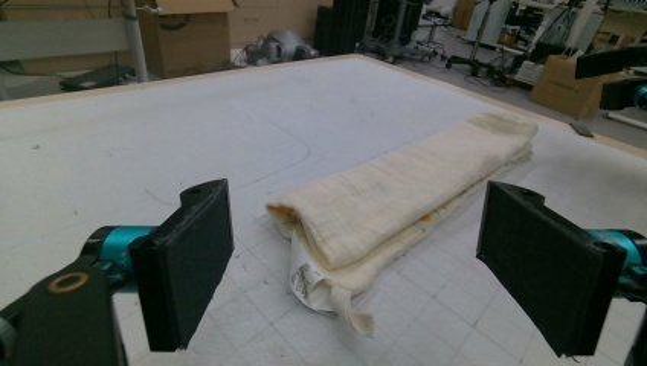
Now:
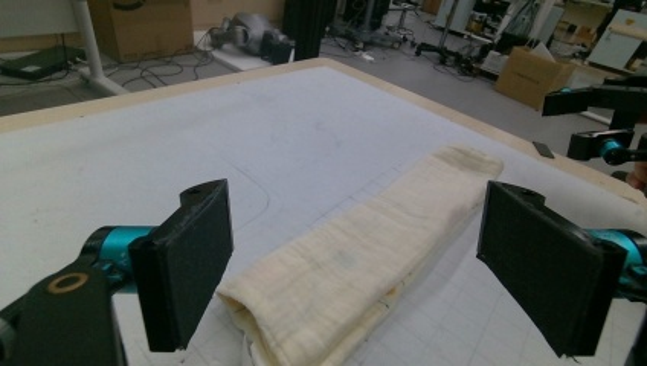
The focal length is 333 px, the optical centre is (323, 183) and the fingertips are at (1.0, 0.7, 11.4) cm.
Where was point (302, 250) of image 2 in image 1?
[343, 180]
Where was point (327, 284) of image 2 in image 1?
[366, 205]
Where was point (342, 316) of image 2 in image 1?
[381, 228]
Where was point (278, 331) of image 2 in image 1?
[323, 230]
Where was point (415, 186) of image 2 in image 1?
[449, 141]
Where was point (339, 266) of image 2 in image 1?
[377, 193]
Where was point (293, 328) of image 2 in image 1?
[337, 232]
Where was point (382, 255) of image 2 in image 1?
[418, 187]
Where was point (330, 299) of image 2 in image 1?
[369, 216]
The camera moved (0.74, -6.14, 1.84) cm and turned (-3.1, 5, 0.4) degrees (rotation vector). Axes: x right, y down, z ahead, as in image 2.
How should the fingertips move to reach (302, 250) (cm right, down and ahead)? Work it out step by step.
In image 1: (343, 180)
Lens distortion: small
With the camera's turn undone = (343, 180) rotated by (3.1, -5, -0.4) degrees = (314, 162)
Shift in y = 162 - 250 = -88 px
Pixels from centre = 162 - 183 = -21 px
Depth = (focal length × move down - pixels from centre × move ahead) / shift = (333 × (-6.14) - (-21) × 1.84) / (-88) = (-2044.62 - (-38.64)) / (-88) = -2005.98 / (-88) = 22.8 cm
Right of the camera = (x - centre x) × depth / focal length = (302 - 323) × 22.8 / 333 = -1.4 cm
Down from the camera = (y - centre y) × depth / focal length = (250 - 183) × 22.8 / 333 = 4.6 cm
Offset = (right, down, depth) - fingertips = (-1.4, 4.6, 22.8) - (1.0, 0.7, 11.4) = (-2.4, 3.9, 11.4) cm
Would the fingertips close on that exact spot? no
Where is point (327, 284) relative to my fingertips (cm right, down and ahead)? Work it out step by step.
In image 1: (366, 205)
Lens distortion: small
With the camera's turn undone = (366, 205) rotated by (3.1, -5, -0.4) degrees = (337, 187)
Shift in y = 187 - 284 = -97 px
Pixels from centre = 187 - 183 = 4 px
Depth = (focal length × move down - pixels from centre × move ahead) / shift = (333 × (-6.14) - 4 × 1.84) / (-97) = (-2044.62 - 7.36) / (-97) = -2051.98 / (-97) = 21.2 cm
Right of the camera = (x - centre x) × depth / focal length = (327 - 323) × 21.2 / 333 = 0.3 cm
Down from the camera = (y - centre y) × depth / focal length = (284 - 183) × 21.2 / 333 = 6.4 cm
Offset = (right, down, depth) - fingertips = (0.3, 6.4, 21.2) - (1.0, 0.7, 11.4) = (-0.7, 5.7, 9.8) cm
Would the fingertips close on that exact spot? no
